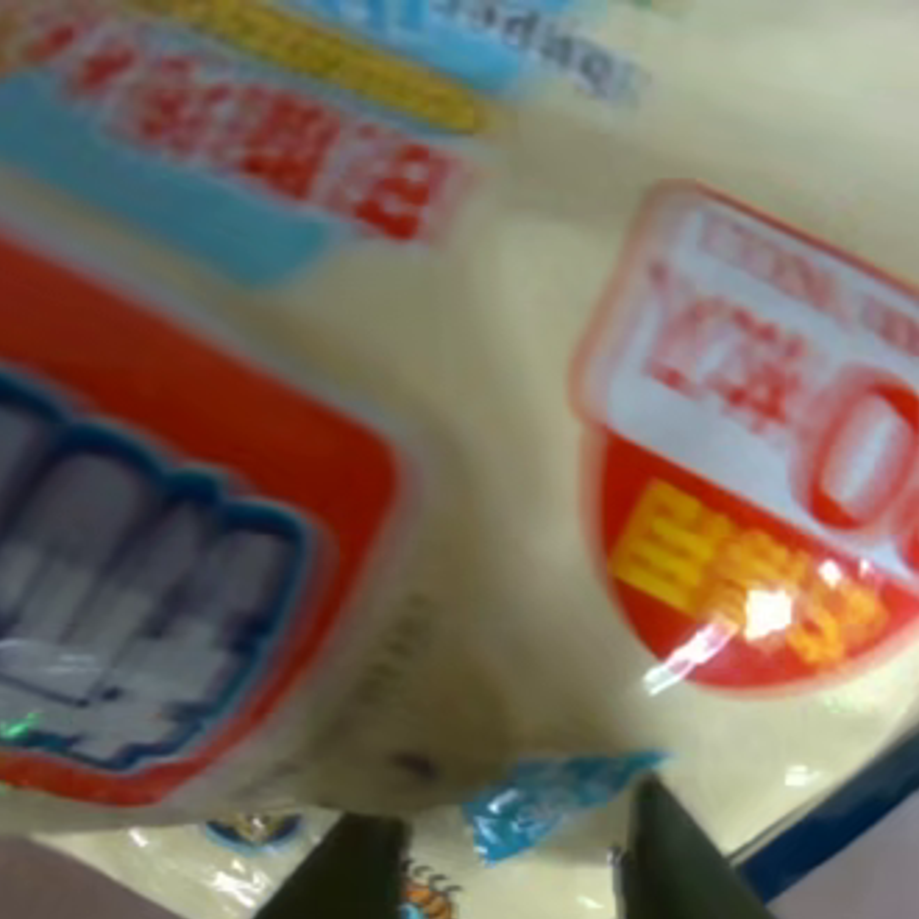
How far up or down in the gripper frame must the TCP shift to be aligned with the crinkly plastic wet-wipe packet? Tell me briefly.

Estimate: 4.3 centimetres up.

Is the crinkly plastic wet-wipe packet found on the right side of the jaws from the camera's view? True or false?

false

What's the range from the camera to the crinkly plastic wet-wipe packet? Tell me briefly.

I'd estimate 8.7 centimetres.

